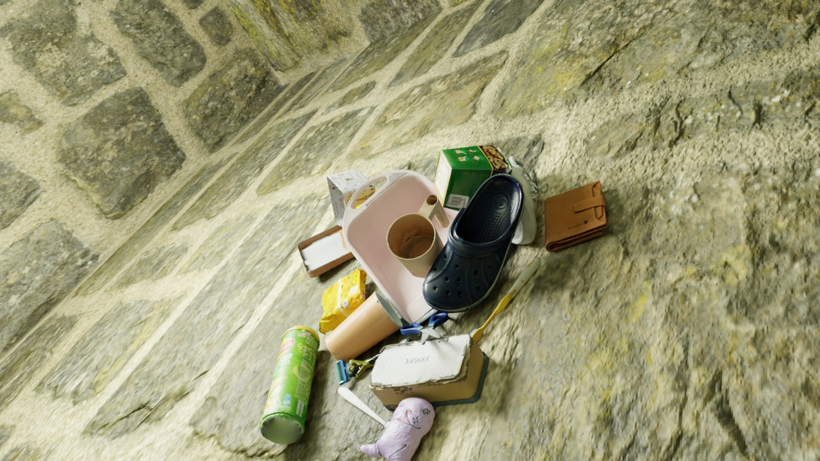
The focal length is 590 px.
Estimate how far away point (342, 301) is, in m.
1.14
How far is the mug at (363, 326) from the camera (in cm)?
102.3
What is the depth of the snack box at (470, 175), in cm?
104.9
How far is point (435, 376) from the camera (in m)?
0.83
